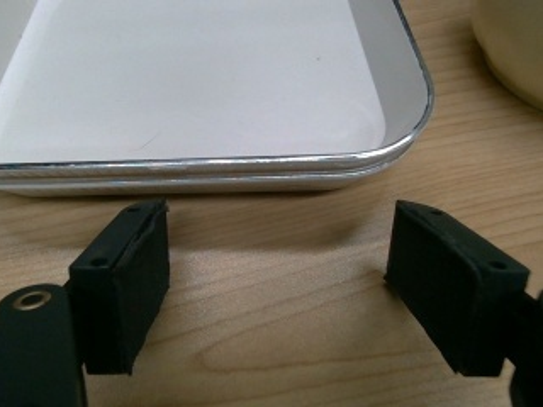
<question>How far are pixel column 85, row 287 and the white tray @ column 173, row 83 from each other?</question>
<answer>around 98 millimetres</answer>
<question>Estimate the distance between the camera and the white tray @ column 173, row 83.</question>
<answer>around 138 millimetres</answer>
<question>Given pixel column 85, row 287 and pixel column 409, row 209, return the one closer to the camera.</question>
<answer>pixel column 85, row 287</answer>
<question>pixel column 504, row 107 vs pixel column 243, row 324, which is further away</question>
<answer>pixel column 504, row 107</answer>
